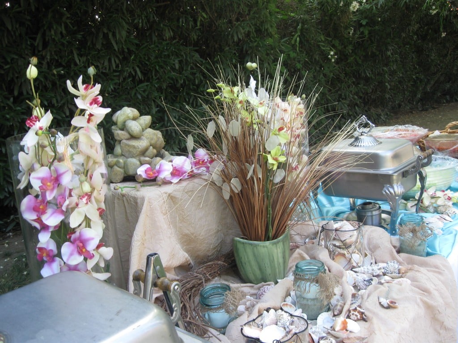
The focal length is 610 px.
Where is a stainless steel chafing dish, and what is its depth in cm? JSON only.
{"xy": [376, 168], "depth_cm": 203.7}
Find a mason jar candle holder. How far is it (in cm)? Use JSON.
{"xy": [308, 287], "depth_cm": 160.7}
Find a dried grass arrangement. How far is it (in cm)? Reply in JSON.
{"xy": [265, 151], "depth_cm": 173.7}
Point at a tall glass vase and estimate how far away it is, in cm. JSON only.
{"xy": [34, 232], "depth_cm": 138.4}
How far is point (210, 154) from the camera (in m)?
1.816
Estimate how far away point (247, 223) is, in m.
1.821
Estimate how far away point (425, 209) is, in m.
2.262
